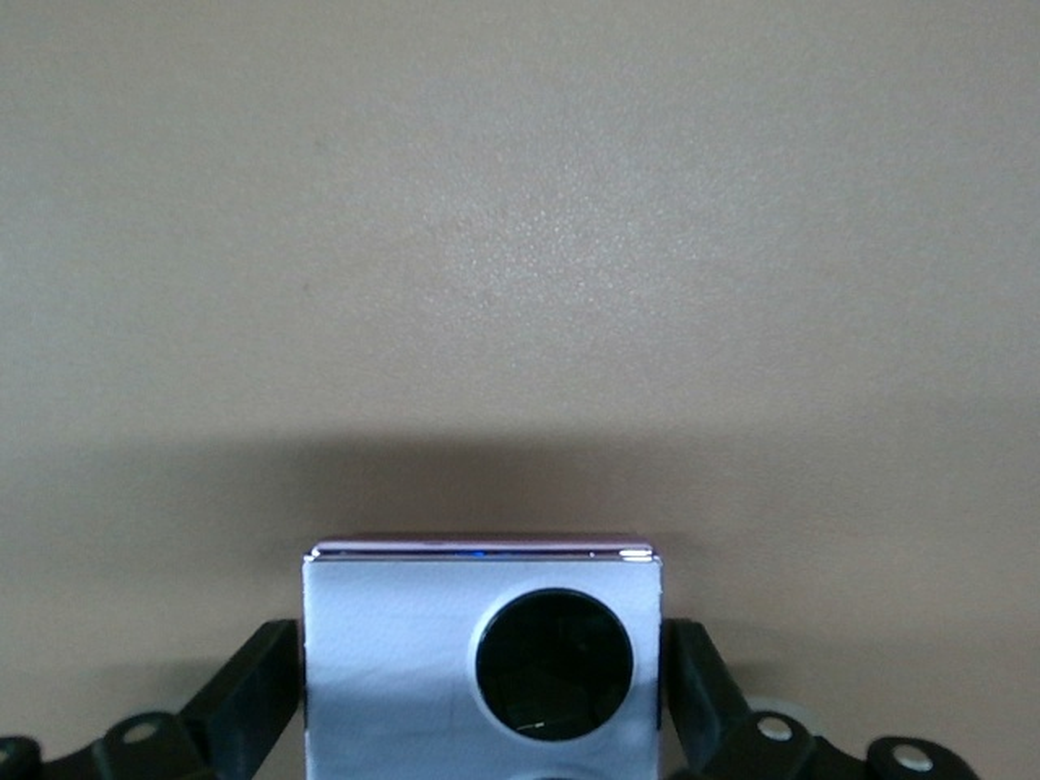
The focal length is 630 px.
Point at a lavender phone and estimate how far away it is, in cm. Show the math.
Position in the image: (483, 650)
Edge pixels: (306, 658), (658, 658)
Apparent span = 658 - 306 = 352 px
True span ≈ 7.2 cm
Distance from the camera = focal length * true span / apparent span = 630 * 7.2 / 352 = 12.9 cm
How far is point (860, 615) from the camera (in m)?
0.144
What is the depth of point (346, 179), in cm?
13.7
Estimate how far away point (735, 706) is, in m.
0.115
